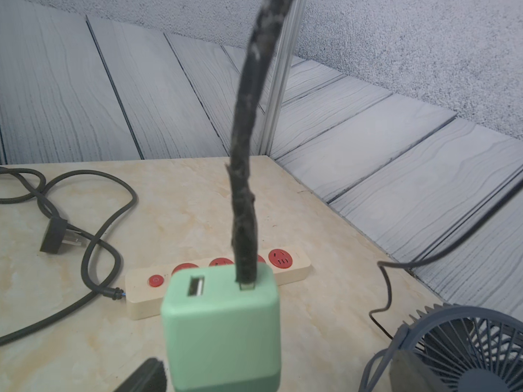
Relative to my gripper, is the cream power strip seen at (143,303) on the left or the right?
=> left
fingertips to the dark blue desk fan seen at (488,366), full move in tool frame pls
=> 185 mm to the right, 105 mm down and 72 mm forward
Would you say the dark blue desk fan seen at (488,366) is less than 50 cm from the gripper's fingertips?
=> yes
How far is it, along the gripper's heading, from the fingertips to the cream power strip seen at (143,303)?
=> 133 mm
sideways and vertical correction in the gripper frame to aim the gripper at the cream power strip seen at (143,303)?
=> 132 mm to the left and 100 mm down
